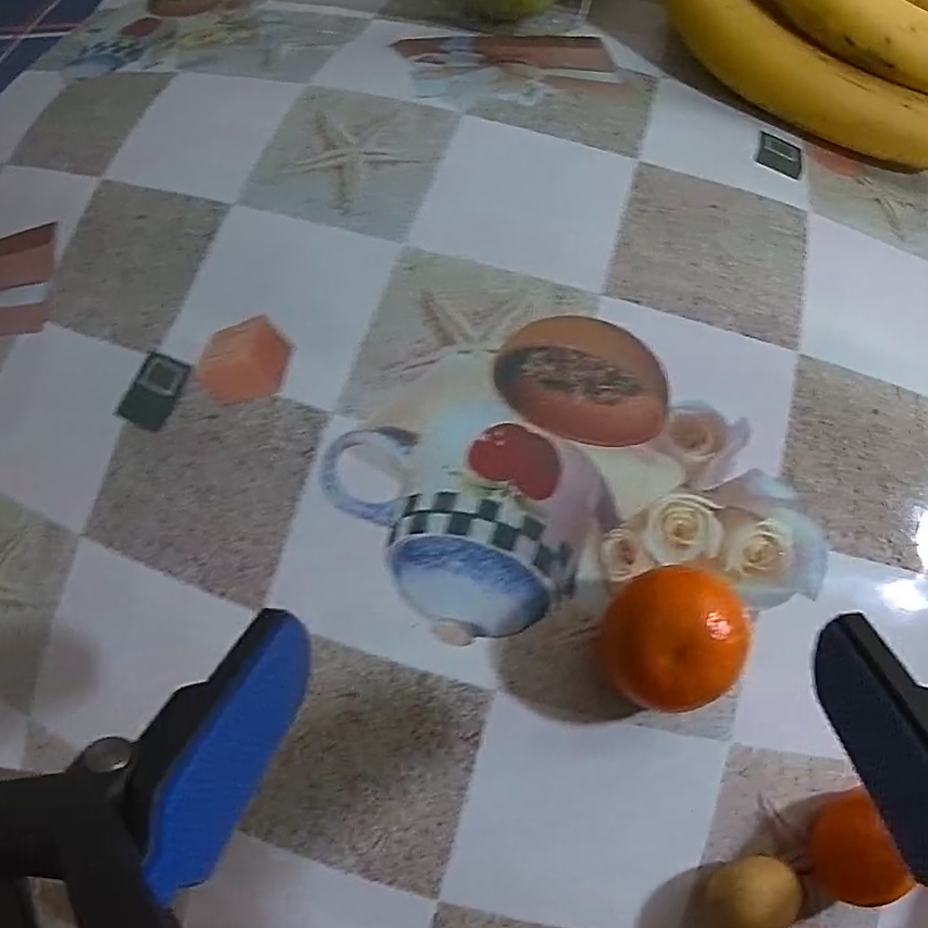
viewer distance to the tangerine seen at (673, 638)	5.8 in
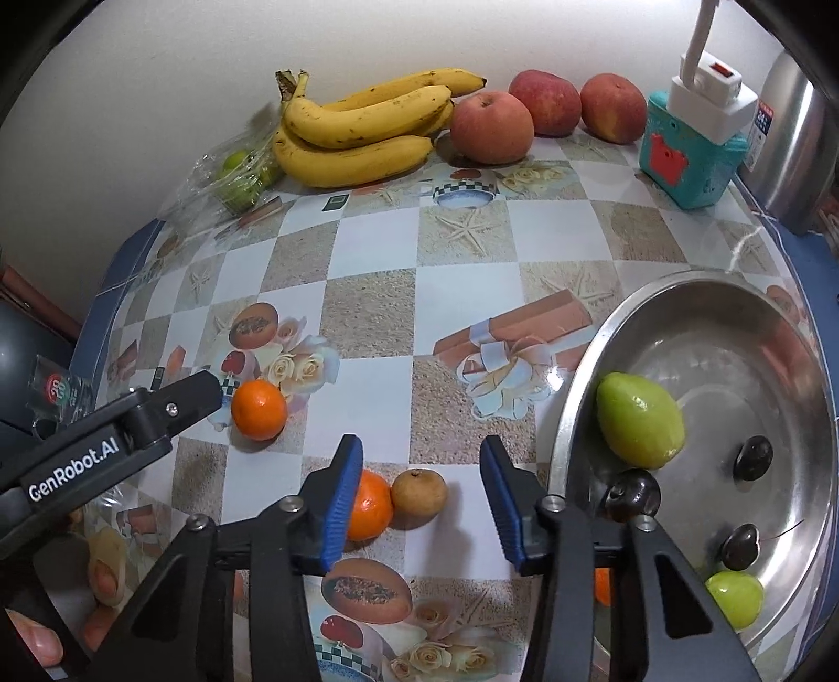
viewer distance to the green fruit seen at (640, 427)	4.6 in
